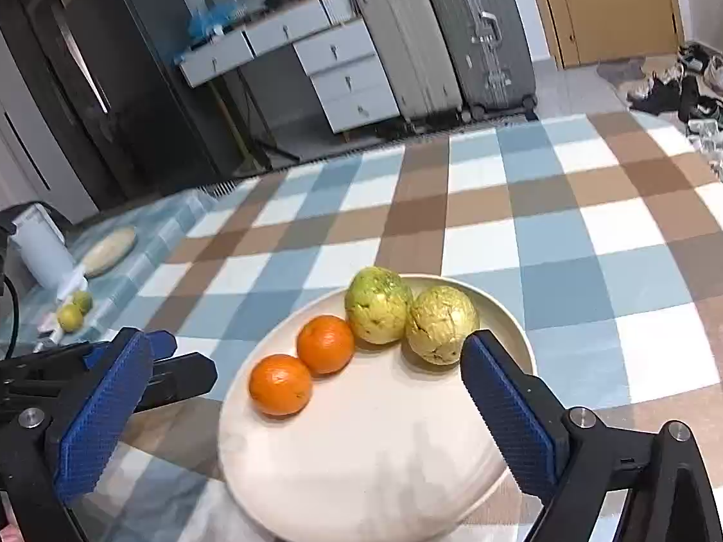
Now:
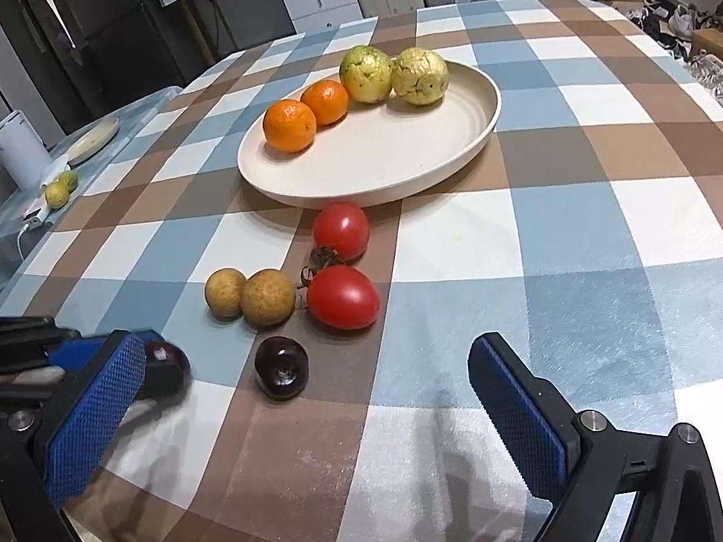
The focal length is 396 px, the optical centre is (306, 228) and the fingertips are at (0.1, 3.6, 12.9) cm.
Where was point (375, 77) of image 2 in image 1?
[386, 324]
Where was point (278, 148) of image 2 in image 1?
[266, 412]
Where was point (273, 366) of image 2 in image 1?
out of view
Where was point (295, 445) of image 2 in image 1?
out of view
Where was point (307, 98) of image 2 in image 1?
[302, 347]
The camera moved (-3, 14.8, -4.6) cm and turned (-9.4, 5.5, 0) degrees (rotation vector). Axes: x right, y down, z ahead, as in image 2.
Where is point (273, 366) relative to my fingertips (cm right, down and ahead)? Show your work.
Same point in image 1: out of view, so can't triangulate
Depth ≈ 16.4 cm
Right of the camera ≈ -1.5 cm
Down from the camera ≈ 6.0 cm
Offset = (right, down, depth) - fingertips = (-1.5, 6.0, 16.4) - (0.1, 3.6, 12.9) = (-1.6, 2.4, 3.5) cm
Between the fingers? no
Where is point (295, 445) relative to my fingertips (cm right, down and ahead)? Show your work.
Same point in image 1: out of view, so can't triangulate
Depth ≈ 14.9 cm
Right of the camera ≈ -0.5 cm
Down from the camera ≈ 9.2 cm
Offset = (right, down, depth) - fingertips = (-0.5, 9.2, 14.9) - (0.1, 3.6, 12.9) = (-0.6, 5.6, 2.0) cm
Between the fingers? no
